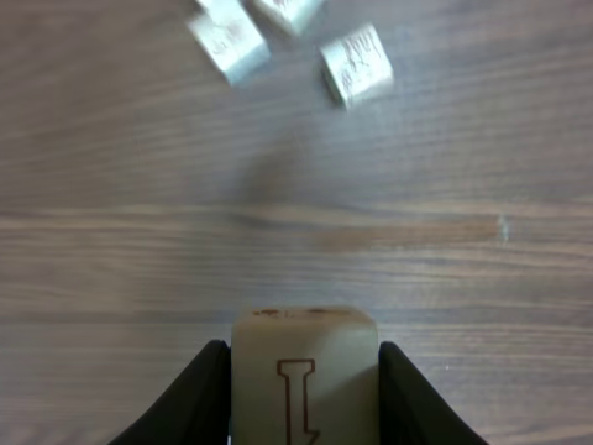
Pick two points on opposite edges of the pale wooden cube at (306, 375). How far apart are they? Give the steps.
True size ≈ 3.0 cm
Endpoints: (233, 377), (377, 375)
Size in the image = sqrt((377 - 233)^2 + (377 - 375)^2) = 144 px
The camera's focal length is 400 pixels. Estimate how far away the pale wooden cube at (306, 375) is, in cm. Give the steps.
Depth = focal length * true size / size in the image = 400 * 3.0 / 144 = 8.3 cm
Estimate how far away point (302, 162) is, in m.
0.250
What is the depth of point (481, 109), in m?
0.241
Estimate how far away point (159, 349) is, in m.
0.277
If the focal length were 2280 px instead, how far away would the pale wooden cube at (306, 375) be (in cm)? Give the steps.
Depth = focal length * true size / size in the image = 2280 * 3.0 / 144 = 47.5 cm
